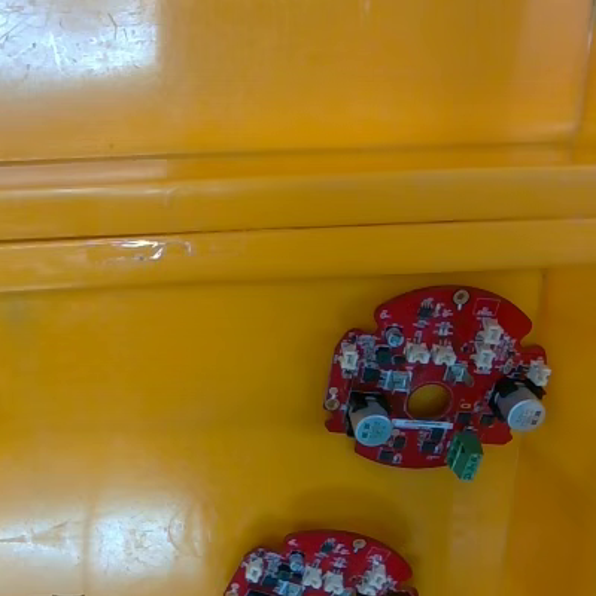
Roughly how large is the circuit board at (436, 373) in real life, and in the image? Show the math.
Real span ≈ 8.5 cm
Edge pixels: (328, 411), (521, 345)
Span in pixels = sqrt((521 - 328)^2 + (411 - 345)^2) = 204 px
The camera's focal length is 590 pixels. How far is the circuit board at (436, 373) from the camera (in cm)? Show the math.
Distance from the camera = focal length * real span / span in pixels = 590 * 8.5 / 204 = 24.6 cm
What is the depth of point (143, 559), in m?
0.288
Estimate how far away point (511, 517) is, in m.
0.284
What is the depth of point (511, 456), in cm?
27.3
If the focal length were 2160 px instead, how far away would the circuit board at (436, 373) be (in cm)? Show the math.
Distance from the camera = focal length * real span / span in pixels = 2160 * 8.5 / 204 = 90.0 cm
